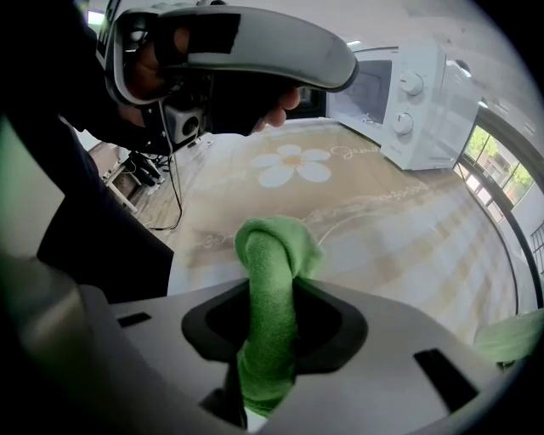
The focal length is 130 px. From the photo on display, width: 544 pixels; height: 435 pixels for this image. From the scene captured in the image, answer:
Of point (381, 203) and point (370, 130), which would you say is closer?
point (381, 203)

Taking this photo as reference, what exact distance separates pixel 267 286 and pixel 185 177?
2687 mm

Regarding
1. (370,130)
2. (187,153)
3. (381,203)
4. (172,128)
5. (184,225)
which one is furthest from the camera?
(187,153)

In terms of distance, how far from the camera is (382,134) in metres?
0.23

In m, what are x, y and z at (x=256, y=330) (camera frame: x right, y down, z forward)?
(-0.012, 0.079, 0.070)

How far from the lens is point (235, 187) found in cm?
23.4

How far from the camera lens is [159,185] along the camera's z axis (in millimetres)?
2089

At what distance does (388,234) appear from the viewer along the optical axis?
0.13 m

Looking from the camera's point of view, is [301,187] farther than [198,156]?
No

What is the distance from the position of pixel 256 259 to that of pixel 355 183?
0.676 feet

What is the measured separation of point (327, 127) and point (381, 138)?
0.20 metres

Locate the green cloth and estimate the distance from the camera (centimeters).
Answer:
(275,246), 9.5 centimeters

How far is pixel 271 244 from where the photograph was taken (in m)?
0.10

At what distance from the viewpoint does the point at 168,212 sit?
1.53 metres

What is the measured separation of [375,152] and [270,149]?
0.27 metres

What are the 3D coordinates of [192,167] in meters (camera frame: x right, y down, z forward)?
(-1.641, -0.962, 2.250)

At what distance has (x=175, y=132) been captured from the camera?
7.4cm

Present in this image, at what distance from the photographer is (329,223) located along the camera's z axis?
0.16 meters
